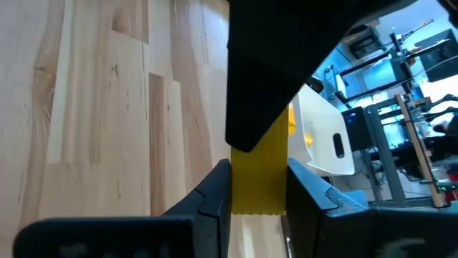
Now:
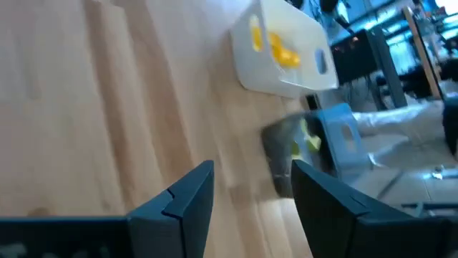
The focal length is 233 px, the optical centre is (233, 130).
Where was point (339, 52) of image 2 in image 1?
hidden
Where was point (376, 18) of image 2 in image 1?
[372, 99]
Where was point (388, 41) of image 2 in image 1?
[382, 121]
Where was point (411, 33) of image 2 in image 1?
[403, 117]
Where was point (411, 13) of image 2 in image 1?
[403, 101]
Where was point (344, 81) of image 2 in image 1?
hidden
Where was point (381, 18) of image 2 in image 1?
[376, 99]
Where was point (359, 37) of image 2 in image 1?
[357, 114]
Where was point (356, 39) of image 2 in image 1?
[353, 115]
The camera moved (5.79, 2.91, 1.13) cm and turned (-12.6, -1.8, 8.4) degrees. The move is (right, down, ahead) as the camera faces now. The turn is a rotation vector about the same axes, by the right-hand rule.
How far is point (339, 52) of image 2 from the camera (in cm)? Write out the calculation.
In image 1: hidden, so can't triangulate
Depth ≈ 253.8 cm
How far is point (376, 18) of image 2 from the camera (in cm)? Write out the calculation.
In image 1: (372, 99)
Lens distortion: small
Corrected for the turn = (372, 99) rotated by (12.6, 1.8, -8.4) degrees = (381, 20)
Shift in x = 381 - 376 = 5 px, too small to triangulate
Depth ≈ 279.9 cm
